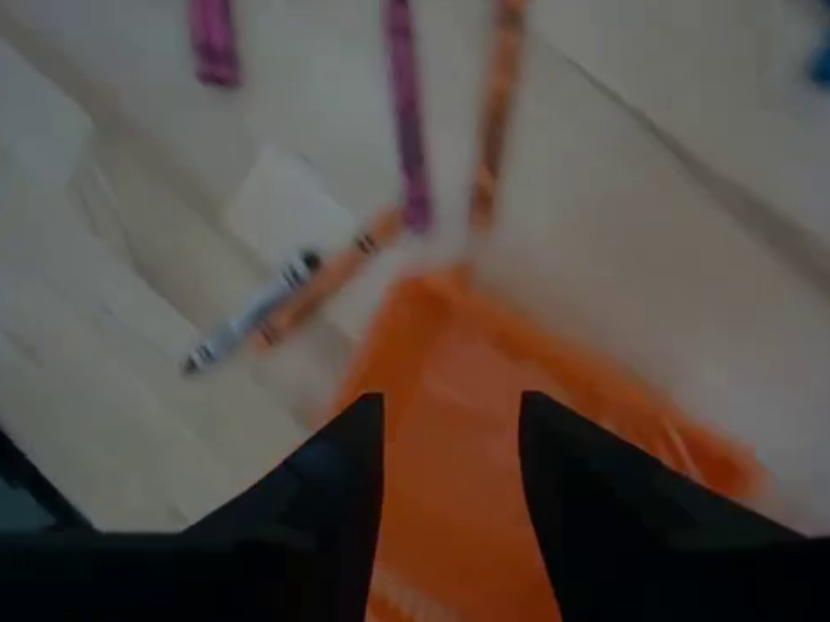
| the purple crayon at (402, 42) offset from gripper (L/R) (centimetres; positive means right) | -1.0 |
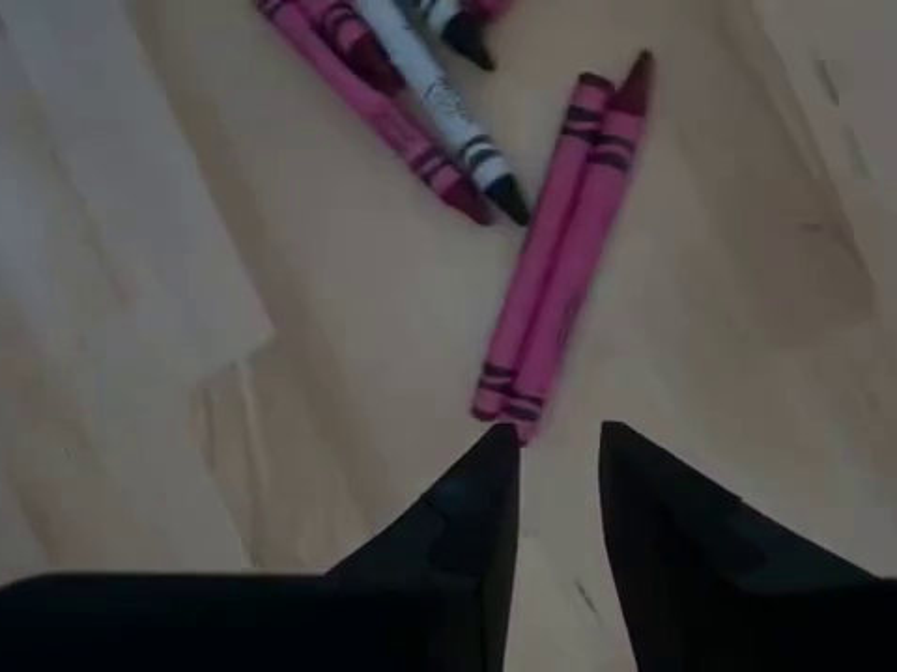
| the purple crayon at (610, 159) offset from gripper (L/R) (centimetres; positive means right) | 1.3 |
